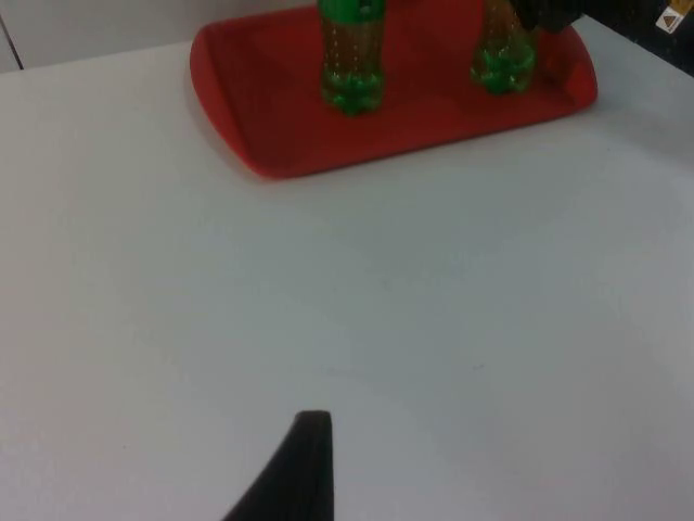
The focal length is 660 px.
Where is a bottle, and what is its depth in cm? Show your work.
Position in the image: (350, 22)
Edge pixels: (323, 57), (381, 57)
Size in the image = 381 − 323 = 58 px
Actual size ≈ 5.2 cm
Distance = focal length × actual size ÷ size in the image = 660 × 5.2 ÷ 58 = 59.2 cm
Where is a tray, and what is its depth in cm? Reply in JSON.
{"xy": [254, 64], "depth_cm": 68.6}
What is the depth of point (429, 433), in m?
0.43
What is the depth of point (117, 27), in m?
0.68
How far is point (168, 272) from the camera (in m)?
0.51
